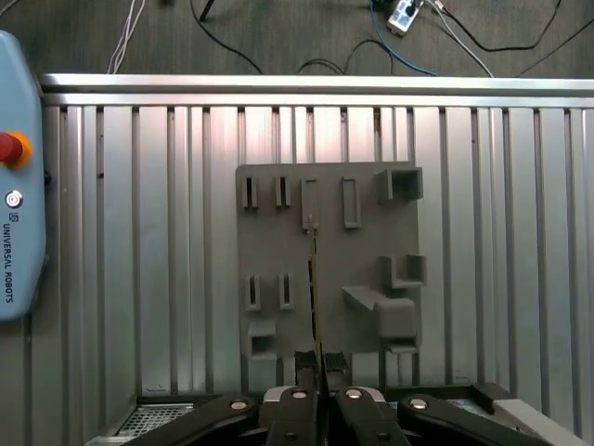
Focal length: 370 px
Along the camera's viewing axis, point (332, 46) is 128.4 centimeters out.
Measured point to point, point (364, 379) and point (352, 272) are 12.5 centimeters apart.
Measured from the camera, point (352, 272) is 41.9 centimeters away.
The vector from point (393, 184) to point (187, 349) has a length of 29.9 centimeters.
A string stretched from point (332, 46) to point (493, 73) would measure 60.1 centimeters.
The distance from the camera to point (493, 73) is 133.5 centimeters.
